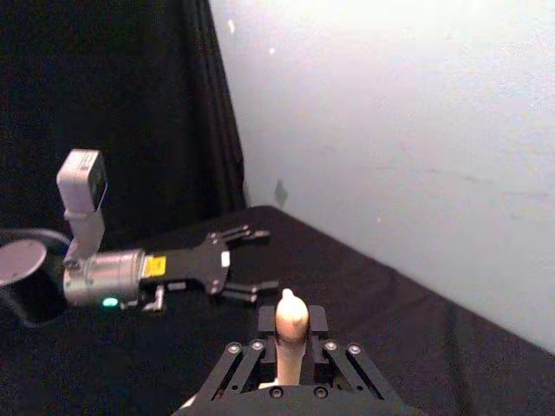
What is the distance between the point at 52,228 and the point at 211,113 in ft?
1.642

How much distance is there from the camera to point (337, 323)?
1.497ft

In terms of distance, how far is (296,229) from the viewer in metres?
0.761

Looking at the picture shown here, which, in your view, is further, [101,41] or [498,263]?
[101,41]

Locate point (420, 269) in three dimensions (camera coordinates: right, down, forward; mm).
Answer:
(219, 93, 517)

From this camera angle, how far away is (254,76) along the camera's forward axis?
0.804m

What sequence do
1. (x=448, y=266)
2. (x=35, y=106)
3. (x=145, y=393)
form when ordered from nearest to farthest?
(x=145, y=393) < (x=448, y=266) < (x=35, y=106)

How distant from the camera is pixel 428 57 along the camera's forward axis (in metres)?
0.405

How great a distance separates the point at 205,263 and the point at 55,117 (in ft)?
2.176

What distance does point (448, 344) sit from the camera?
1.305 ft

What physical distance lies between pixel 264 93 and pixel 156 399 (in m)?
0.636

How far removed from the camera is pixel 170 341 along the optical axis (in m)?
0.467

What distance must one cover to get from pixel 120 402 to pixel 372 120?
494 mm

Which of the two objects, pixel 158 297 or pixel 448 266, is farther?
pixel 448 266

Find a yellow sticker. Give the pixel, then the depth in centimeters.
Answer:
[157,264], 38.1 centimeters

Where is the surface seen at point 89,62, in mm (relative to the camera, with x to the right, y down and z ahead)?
(-443, -347, 807)

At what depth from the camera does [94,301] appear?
363 mm

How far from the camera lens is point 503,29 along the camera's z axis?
1.078ft
